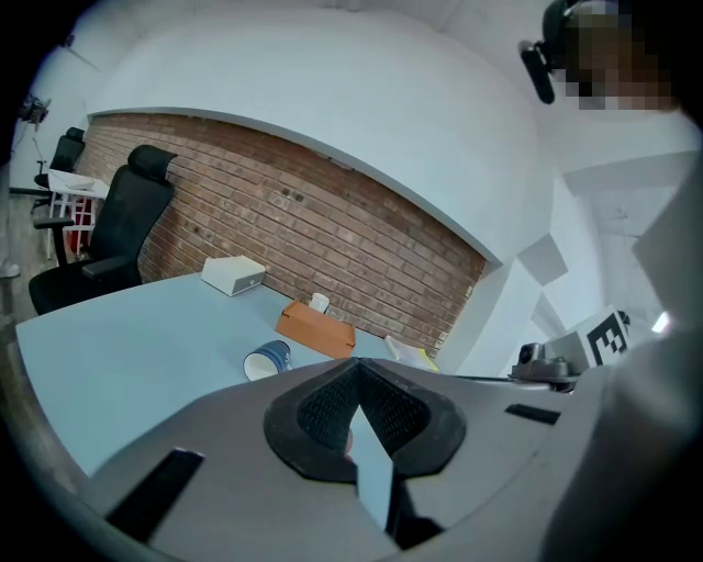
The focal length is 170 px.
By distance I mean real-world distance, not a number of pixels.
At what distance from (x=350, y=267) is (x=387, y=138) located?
573 mm

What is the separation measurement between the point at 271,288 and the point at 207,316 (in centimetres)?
38.6

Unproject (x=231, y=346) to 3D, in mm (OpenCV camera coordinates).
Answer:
(-279, 154, 311)

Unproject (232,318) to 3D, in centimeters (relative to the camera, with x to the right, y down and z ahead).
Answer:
(-33.8, 11.2, 39.5)

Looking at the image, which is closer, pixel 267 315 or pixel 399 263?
pixel 267 315

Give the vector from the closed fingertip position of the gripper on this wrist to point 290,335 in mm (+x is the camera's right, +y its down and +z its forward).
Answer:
(-196, 114, 349)

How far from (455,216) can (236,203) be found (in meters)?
0.990

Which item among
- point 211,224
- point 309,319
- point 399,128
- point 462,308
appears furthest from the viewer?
point 462,308

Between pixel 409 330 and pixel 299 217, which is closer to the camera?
pixel 299 217

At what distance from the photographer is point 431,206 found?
0.635 m

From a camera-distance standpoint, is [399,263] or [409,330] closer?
[399,263]

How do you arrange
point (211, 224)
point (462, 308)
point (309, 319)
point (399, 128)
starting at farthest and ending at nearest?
point (462, 308), point (211, 224), point (399, 128), point (309, 319)

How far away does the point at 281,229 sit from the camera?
68.9cm

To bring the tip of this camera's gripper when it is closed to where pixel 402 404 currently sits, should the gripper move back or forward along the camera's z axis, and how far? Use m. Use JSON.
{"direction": "back", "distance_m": 0.046}

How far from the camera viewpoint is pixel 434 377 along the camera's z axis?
0.075 meters

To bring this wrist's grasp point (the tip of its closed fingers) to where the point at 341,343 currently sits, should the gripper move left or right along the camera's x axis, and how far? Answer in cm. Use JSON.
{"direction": "left", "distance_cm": 4.7}

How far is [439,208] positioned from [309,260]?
608 mm

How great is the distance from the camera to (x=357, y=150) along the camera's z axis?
1.797 feet

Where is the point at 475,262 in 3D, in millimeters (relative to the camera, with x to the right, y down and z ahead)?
(687, -91, 821)

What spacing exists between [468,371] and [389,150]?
43.41 inches

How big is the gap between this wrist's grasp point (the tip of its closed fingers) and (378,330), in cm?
74.3

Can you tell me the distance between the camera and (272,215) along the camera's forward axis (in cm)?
67.5

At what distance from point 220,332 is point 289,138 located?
787 mm

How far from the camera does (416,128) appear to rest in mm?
547

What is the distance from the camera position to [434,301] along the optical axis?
0.825 metres

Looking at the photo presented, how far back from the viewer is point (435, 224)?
29.98 inches

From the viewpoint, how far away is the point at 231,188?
62.6 cm
